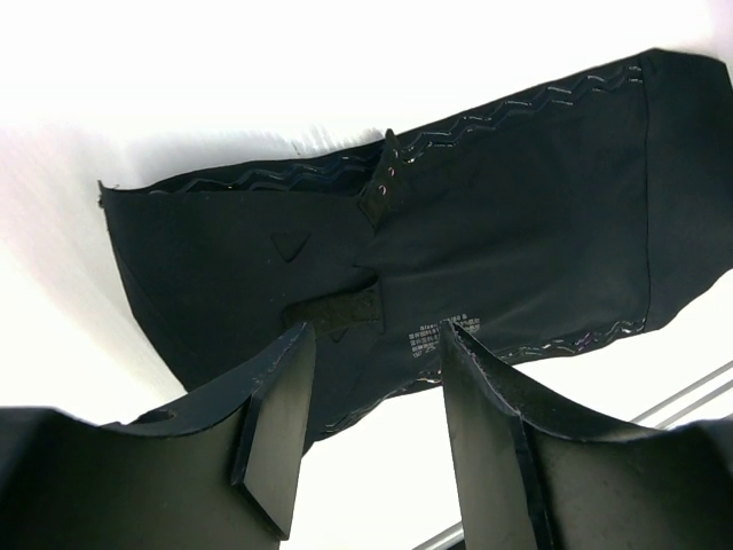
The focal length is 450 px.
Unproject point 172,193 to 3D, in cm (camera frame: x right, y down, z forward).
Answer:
(-8.6, -3.6, 19.1)

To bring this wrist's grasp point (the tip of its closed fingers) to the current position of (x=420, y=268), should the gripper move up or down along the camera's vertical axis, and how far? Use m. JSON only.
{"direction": "up", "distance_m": 0.023}

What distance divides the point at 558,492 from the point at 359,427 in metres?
0.23

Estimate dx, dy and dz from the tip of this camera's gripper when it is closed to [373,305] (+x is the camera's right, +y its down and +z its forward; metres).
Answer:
(0.000, -0.004, 0.079)

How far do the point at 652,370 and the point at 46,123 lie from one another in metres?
0.38

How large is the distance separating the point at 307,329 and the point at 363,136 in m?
0.12

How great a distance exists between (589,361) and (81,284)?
0.30 metres

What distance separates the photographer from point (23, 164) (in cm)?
19.9

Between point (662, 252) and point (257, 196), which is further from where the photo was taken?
point (662, 252)

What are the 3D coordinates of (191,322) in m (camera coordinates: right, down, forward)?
(-0.083, 0.021, 0.204)

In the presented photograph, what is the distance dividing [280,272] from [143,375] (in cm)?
10.3

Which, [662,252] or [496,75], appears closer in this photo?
[496,75]

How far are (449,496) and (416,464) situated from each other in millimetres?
41

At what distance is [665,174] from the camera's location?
0.846ft

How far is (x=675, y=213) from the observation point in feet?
0.88

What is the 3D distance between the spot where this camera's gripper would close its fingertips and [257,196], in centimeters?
8.7

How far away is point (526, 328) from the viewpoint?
26.5 cm

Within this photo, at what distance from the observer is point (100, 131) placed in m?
0.20

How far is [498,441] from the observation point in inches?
2.91

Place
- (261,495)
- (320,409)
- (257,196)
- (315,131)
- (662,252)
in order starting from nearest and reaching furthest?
(261,495)
(257,196)
(315,131)
(320,409)
(662,252)

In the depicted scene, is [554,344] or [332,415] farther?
[554,344]

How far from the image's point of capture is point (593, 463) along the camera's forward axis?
4.7 centimetres

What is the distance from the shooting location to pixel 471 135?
9.01 inches

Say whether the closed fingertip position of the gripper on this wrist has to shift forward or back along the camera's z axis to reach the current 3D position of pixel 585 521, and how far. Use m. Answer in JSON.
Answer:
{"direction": "back", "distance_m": 0.099}

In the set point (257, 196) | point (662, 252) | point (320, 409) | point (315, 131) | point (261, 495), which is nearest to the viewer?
point (261, 495)

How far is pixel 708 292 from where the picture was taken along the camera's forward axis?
295 mm

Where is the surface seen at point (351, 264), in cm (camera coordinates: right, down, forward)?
(-1.0, -0.6, 21.9)
